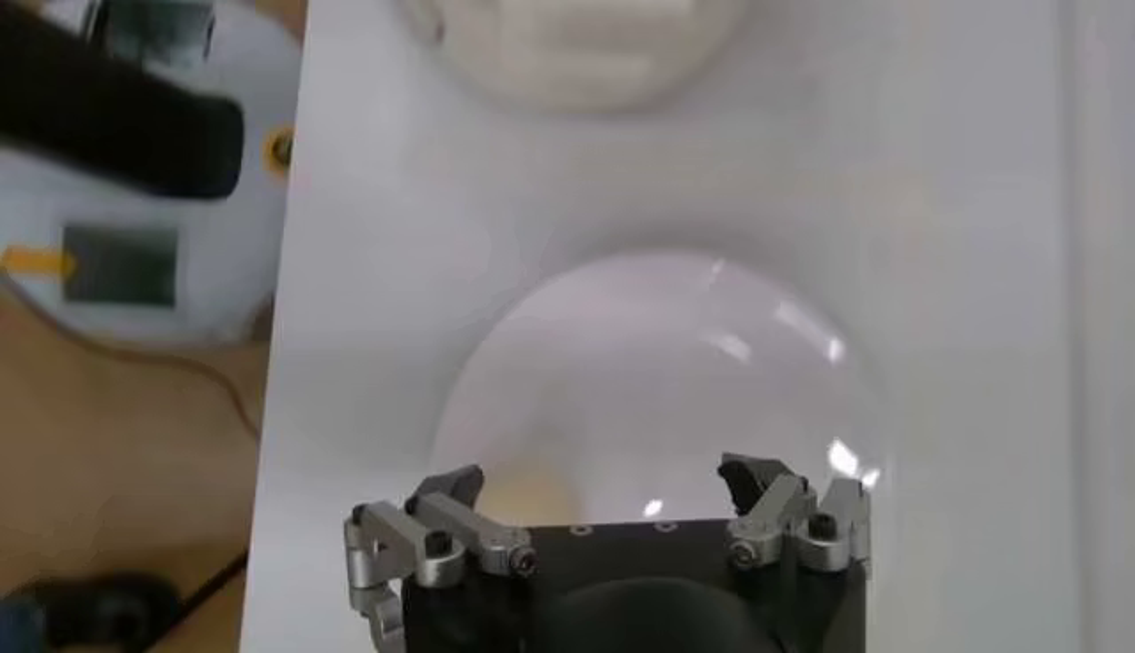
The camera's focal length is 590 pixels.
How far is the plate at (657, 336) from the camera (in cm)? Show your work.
True span ≈ 29.5 cm
Opposite edges: (453, 395), (862, 376)
Span in the image = √((862 - 453)² + (395 - 376)²) = 409 px
Distance from the camera = focal length × true span / span in the image = 590 × 29.5 / 409 = 42.6 cm
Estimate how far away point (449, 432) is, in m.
0.38
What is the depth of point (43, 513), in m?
1.05
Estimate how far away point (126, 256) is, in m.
0.85
